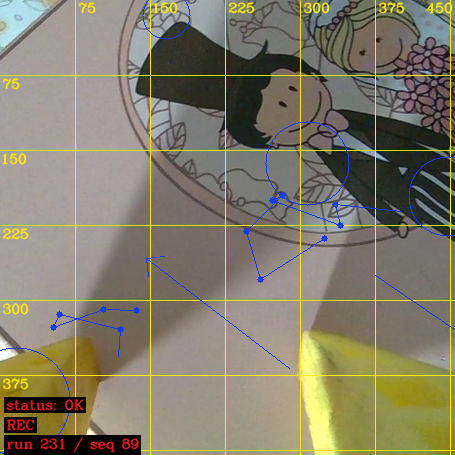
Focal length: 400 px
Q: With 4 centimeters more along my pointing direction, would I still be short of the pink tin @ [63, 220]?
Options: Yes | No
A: No
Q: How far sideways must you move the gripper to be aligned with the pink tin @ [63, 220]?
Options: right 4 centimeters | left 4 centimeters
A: left 4 centimeters
